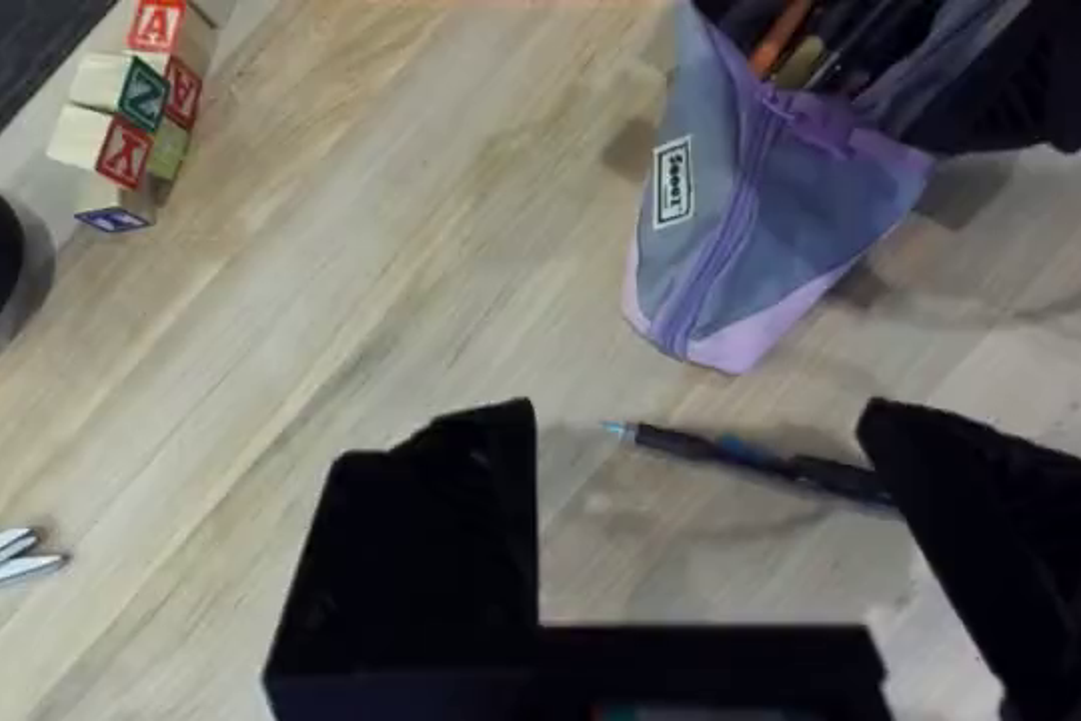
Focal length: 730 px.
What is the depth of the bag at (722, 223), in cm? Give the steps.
Physical size ≈ 11.6 cm
Edge pixels: (650, 342), (803, 93)
Apparent size = √((803 − 650)² + (342 − 93)²) = 292 px
Distance = focal length × physical size / apparent size = 730 × 11.6 / 292 = 29.0 cm
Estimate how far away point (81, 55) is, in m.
0.445
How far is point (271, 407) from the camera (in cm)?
39.1
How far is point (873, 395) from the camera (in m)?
0.341
